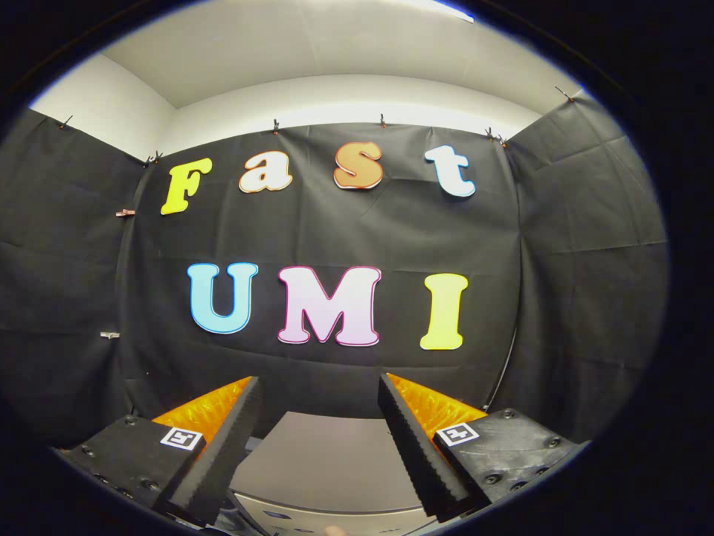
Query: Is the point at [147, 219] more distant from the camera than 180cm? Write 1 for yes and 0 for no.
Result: 0
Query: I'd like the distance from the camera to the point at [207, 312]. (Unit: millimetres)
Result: 808mm.
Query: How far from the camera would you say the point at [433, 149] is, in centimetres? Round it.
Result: 93cm.
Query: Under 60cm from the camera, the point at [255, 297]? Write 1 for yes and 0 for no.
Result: 0
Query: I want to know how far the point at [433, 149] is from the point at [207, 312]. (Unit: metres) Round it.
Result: 1.23m.
